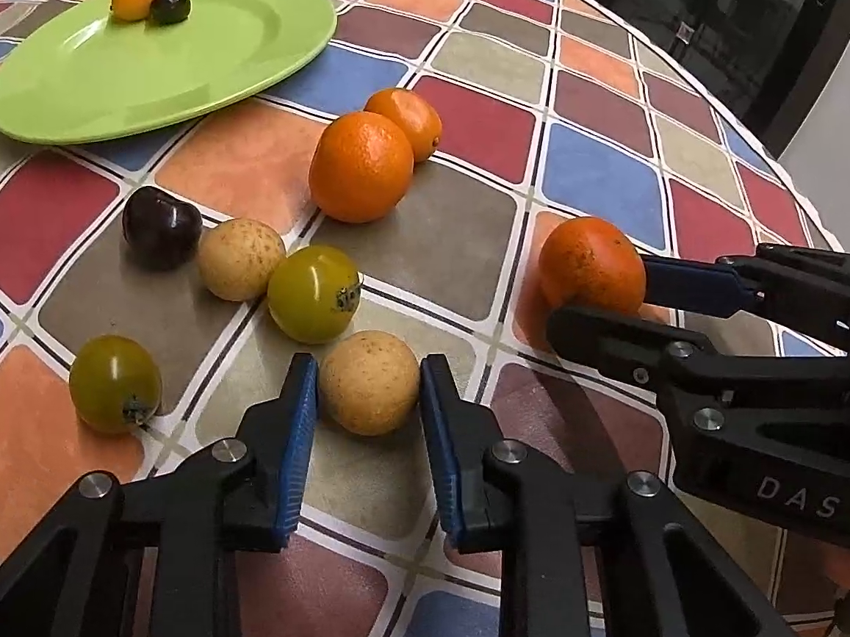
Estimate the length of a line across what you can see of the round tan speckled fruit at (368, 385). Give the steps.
Actual size ≈ 2.8 cm
Edges: (368, 330), (368, 437)
Size in the image = 437 - 330 = 107 px
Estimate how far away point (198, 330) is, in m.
0.14
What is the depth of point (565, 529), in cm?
5.5
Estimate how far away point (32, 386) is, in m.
0.11
